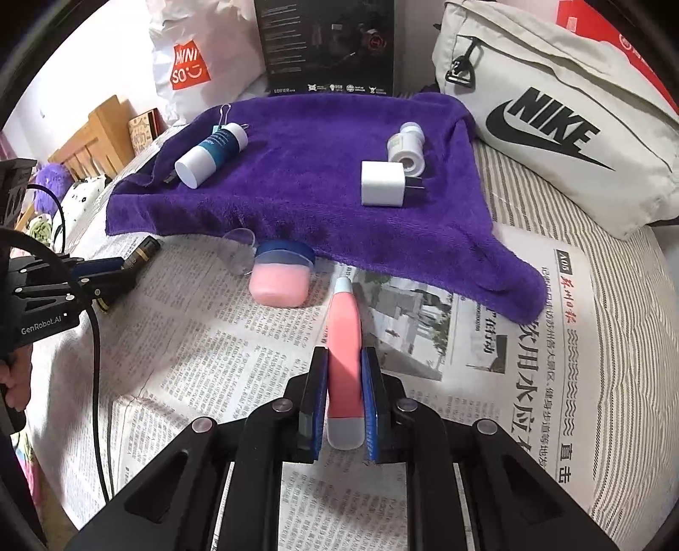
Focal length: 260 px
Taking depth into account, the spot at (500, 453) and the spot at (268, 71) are 50.6 centimetres apart.
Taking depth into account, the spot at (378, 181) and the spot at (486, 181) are 12.3 centimetres apart.
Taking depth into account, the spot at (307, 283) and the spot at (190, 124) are 30.5 centimetres apart.
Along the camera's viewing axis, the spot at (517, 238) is 15.8 centimetres out.
